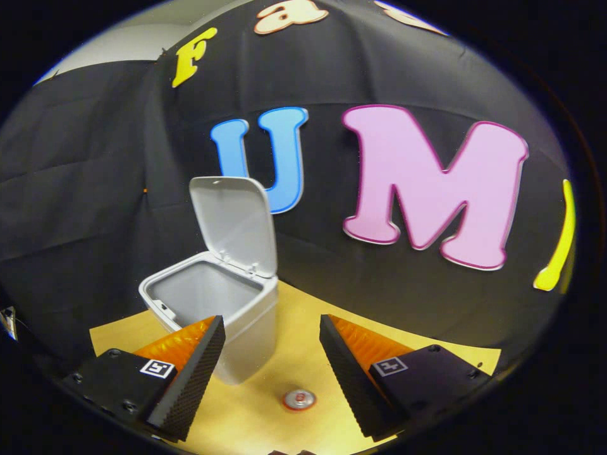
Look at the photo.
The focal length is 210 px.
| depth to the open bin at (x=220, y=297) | 444 millimetres |
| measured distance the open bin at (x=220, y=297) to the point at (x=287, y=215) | 294 millimetres |
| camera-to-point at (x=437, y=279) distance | 351 millimetres |
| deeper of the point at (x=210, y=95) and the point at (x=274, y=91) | The point at (x=210, y=95) |
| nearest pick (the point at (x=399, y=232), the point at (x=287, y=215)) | The point at (x=399, y=232) |
